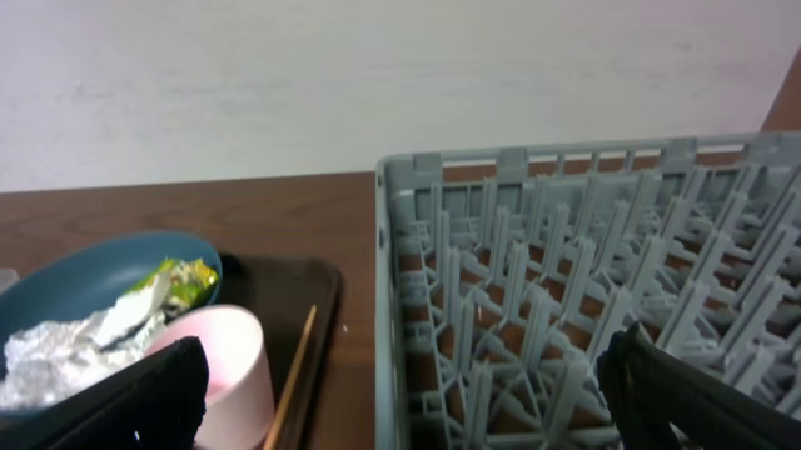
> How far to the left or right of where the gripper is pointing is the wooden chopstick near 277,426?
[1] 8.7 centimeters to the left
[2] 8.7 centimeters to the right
[1]
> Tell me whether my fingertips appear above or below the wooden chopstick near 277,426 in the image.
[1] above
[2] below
[1]
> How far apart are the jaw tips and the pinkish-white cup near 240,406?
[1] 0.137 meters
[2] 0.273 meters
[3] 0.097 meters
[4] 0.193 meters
[4]
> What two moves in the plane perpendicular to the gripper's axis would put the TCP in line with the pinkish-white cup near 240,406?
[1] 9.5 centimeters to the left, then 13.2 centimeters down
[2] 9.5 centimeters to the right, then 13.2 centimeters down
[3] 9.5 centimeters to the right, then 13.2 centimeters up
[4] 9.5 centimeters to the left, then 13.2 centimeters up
[1]
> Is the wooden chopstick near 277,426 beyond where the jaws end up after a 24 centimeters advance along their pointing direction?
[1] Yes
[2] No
[2]
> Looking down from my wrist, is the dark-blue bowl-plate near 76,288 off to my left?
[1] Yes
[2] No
[1]
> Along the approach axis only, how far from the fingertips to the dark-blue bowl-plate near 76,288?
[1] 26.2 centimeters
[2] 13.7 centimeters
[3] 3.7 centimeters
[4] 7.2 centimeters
[1]
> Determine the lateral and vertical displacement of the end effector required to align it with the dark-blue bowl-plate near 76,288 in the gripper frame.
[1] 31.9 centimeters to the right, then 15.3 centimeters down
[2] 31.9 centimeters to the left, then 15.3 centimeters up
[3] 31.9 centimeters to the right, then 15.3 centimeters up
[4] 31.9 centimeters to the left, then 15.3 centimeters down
[4]
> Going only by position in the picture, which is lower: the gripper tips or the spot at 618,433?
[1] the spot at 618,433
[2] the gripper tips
[1]
